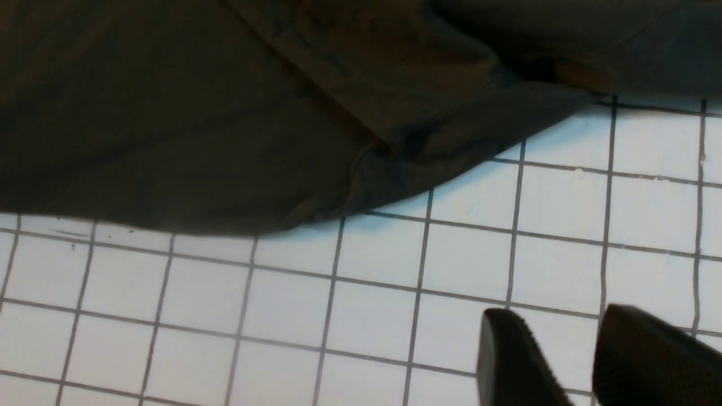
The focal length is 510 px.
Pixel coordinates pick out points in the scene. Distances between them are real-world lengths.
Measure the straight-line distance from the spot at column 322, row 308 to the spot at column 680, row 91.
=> 22.3 cm.
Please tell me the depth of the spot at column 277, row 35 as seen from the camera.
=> 29.5 cm.
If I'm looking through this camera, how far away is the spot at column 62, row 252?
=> 30.6 cm.
